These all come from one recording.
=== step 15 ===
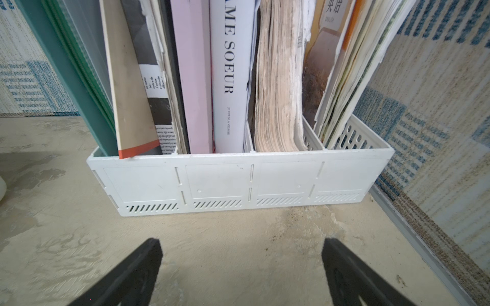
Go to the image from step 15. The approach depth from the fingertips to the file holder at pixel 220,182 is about 10 cm.
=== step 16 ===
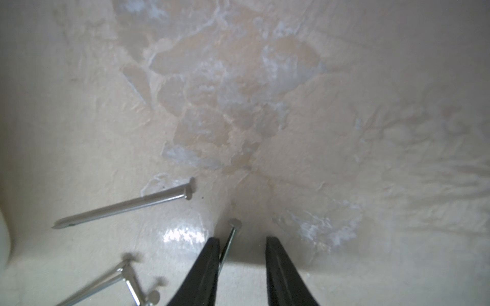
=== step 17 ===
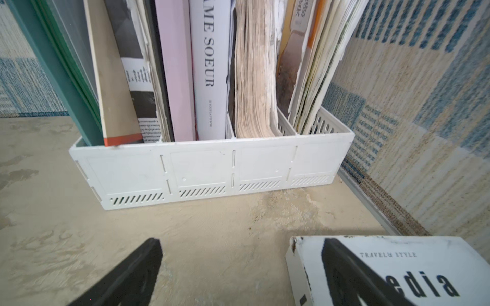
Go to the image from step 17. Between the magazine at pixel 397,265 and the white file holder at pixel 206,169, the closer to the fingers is the white file holder.
